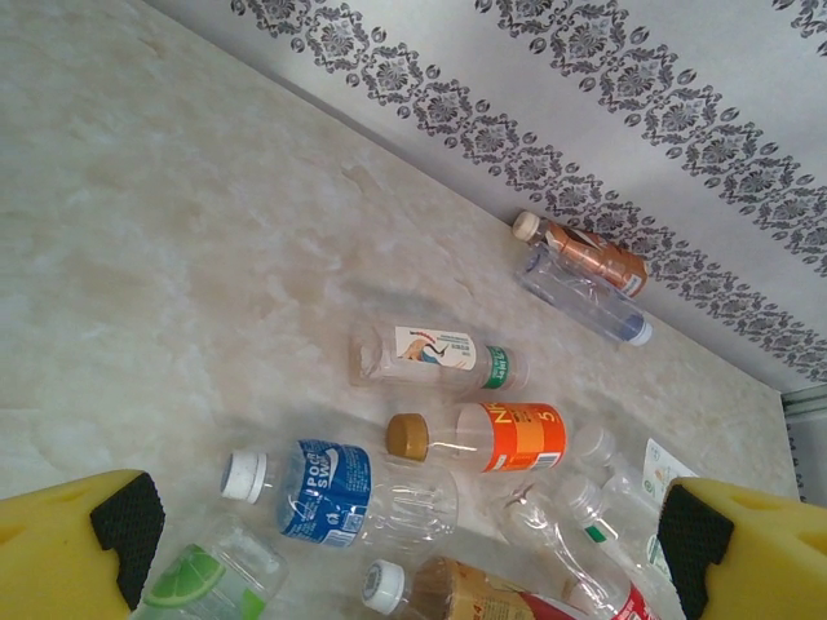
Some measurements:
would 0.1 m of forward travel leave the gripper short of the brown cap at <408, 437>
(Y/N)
Y
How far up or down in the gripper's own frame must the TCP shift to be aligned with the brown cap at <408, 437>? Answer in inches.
down: 7.1
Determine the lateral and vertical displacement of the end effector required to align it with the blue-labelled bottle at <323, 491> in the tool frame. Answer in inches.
left: 2.1 / down: 6.6
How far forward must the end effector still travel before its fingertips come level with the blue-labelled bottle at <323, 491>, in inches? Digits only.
6.6
